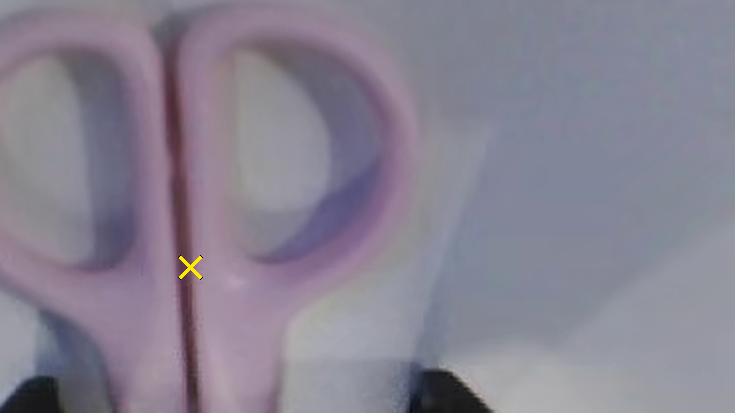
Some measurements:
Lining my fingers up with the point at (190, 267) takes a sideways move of 0.4 cm to the left.
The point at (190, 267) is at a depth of 10.9 cm.
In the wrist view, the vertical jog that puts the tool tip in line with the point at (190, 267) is 2.1 cm up.
